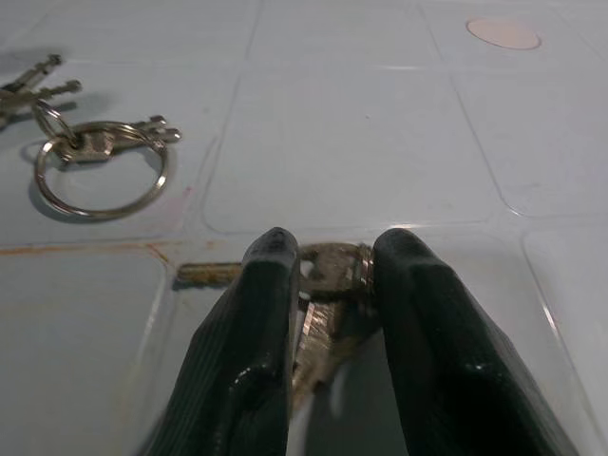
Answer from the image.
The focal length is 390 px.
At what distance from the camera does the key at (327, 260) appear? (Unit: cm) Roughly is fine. 12 cm from the camera.
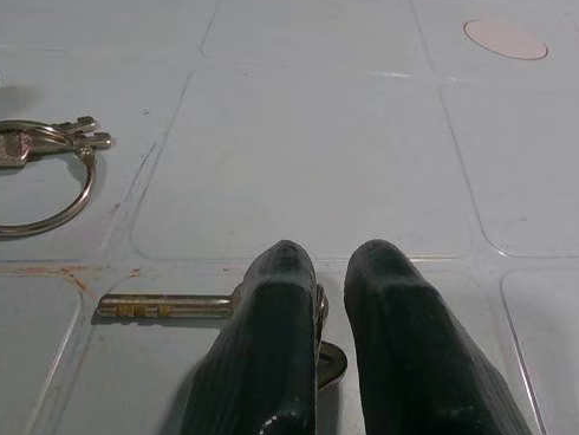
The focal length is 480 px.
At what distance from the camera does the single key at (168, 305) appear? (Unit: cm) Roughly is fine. 12 cm from the camera.
